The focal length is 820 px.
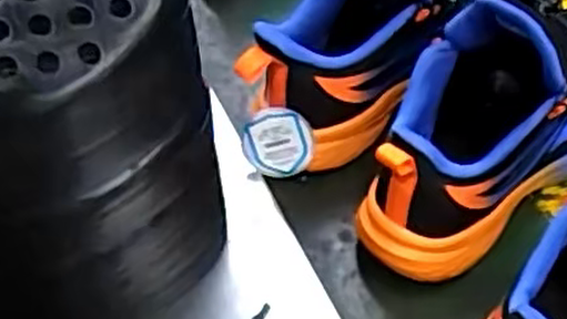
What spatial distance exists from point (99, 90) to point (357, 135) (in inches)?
9.15

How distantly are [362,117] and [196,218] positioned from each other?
0.140 meters

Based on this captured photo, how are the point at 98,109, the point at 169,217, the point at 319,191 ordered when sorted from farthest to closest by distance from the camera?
the point at 319,191 > the point at 169,217 > the point at 98,109

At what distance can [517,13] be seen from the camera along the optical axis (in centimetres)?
43.7

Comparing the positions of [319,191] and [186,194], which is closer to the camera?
[186,194]

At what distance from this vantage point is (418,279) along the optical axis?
19.66 inches

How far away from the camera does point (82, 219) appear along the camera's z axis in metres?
0.409

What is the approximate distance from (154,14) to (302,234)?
220 millimetres

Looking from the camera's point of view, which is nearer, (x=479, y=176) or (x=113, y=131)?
(x=113, y=131)

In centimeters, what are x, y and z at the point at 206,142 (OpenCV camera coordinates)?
(-4.1, -0.9, 44.2)

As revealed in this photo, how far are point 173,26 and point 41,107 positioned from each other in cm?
6.8

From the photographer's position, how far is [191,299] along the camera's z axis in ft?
1.618

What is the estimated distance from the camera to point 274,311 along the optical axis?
482mm

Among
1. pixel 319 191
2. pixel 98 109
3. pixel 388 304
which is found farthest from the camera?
pixel 319 191

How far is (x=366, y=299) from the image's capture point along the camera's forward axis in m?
0.510

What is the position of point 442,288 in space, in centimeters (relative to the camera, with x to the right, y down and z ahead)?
(10.0, 8.1, 50.9)

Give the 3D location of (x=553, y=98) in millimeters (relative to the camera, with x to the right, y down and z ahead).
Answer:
(148, -34, 451)

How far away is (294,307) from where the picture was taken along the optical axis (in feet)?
1.589

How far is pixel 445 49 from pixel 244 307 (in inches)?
7.70

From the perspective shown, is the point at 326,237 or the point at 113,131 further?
the point at 326,237

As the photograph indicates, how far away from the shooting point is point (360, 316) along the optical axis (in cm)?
50.7

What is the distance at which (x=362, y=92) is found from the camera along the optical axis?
0.533 meters

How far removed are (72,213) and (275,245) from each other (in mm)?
157
